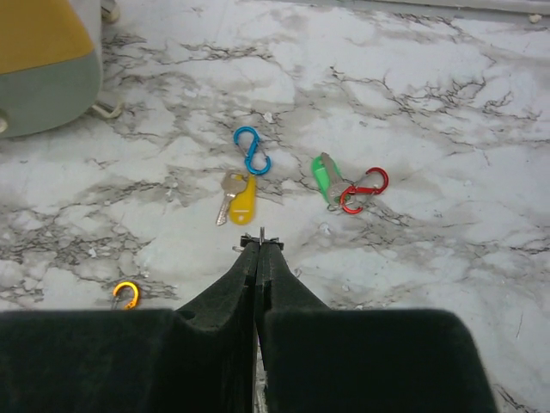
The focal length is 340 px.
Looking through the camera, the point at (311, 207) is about 29.9 cm away.
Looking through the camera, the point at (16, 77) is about 25.1 cm away.
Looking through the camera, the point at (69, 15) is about 21.9 cm away.
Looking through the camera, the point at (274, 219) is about 29.9 cm away.
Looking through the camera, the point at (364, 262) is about 28.2 cm away.
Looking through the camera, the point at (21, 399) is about 2.9 cm away.
